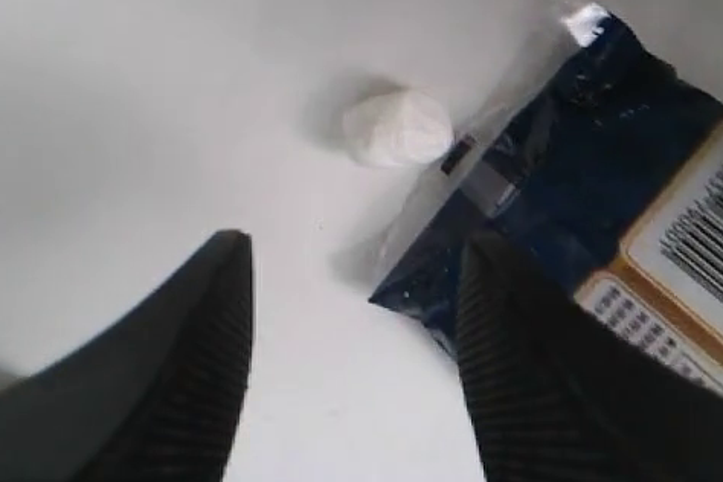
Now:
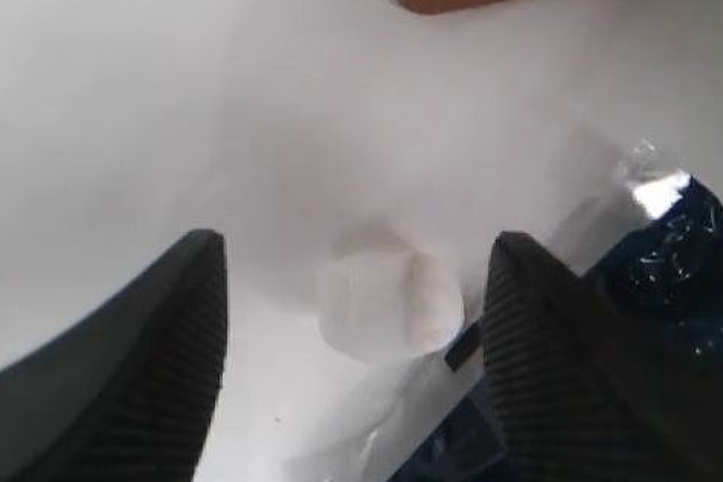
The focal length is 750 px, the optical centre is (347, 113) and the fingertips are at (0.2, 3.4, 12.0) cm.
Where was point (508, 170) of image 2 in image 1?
[477, 21]
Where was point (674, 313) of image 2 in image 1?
[600, 111]
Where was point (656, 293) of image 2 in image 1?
[588, 100]
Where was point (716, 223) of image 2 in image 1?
[629, 47]
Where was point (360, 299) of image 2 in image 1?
[375, 128]
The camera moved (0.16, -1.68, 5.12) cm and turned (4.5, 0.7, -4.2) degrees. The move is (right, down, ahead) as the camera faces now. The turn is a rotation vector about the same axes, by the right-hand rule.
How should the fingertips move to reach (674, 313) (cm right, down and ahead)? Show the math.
Same point in image 1: (600, 111)
Lens distortion: small
With the camera's turn undone = (600, 111) rotated by (-4.5, -0.7, 4.2) degrees = (588, 188)
Shift in y = 188 - 313 = -125 px
Pixels from centre = 188 - 113 = 75 px
Depth = (focal length * move down - pixels from centre * move ahead) / shift = (750 * (-1.68) - 75 * 5.12) / (-125) = (-1260 - 384) / (-125) = -1644 / (-125) = 13.2 cm
Right of the camera = (x - centre x) * depth / focal length = (674 - 347) * 13.2 / 750 = 5.8 cm
Down from the camera = (y - centre y) * depth / focal length = (313 - 113) * 13.2 / 750 = 3.5 cm
From the fingertips = (right, down, depth) - fingertips = (5.8, 3.5, 13.2) - (0.2, 3.4, 12.0) = (5.6, 0.1, 1.2) cm
Is that point where the fingertips would close? no
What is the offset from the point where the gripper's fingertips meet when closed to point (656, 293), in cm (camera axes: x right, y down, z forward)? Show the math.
Same point in image 1: (588, 100)
Lens distortion: small
With the camera's turn undone = (588, 100) rotated by (-4.5, -0.7, 4.2) degrees = (577, 176)
Shift in y = 176 - 293 = -117 px
Pixels from centre = 176 - 113 = 63 px
Depth = (focal length * move down - pixels from centre * move ahead) / shift = (750 * (-1.68) - 63 * 5.12) / (-117) = (-1260 - 322.56) / (-117) = -1582.56 / (-117) = 13.5 cm
Right of the camera = (x - centre x) * depth / focal length = (656 - 347) * 13.5 / 750 = 5.6 cm
Down from the camera = (y - centre y) * depth / focal length = (293 - 113) * 13.5 / 750 = 3.2 cm
From the fingertips = (right, down, depth) - fingertips = (5.6, 3.2, 13.5) - (0.2, 3.4, 12.0) = (5.4, -0.2, 1.5) cm
Is that point where the fingertips would close? no
